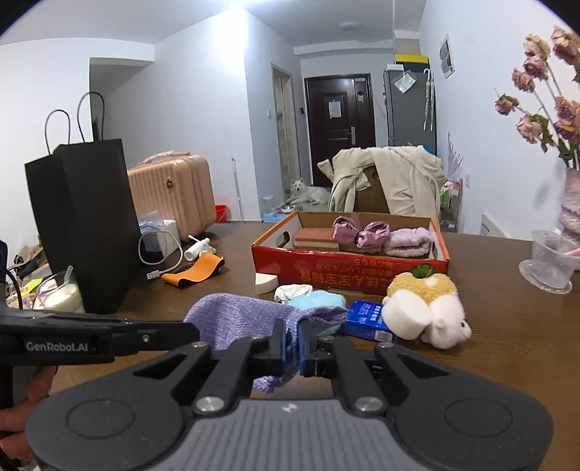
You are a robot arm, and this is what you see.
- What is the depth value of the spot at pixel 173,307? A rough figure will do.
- Roughly 44 centimeters from the viewpoint.
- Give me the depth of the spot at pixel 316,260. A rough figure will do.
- Roughly 43 centimeters from the viewpoint.
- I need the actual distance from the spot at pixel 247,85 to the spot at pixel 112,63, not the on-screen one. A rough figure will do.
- Roughly 183 centimeters in a straight line.
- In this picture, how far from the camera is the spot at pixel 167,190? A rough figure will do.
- The camera is 65 centimeters from the spot at pixel 167,190.
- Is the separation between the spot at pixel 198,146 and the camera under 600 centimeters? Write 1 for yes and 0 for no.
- 1
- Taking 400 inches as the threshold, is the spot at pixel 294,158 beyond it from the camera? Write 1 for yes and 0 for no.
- 0
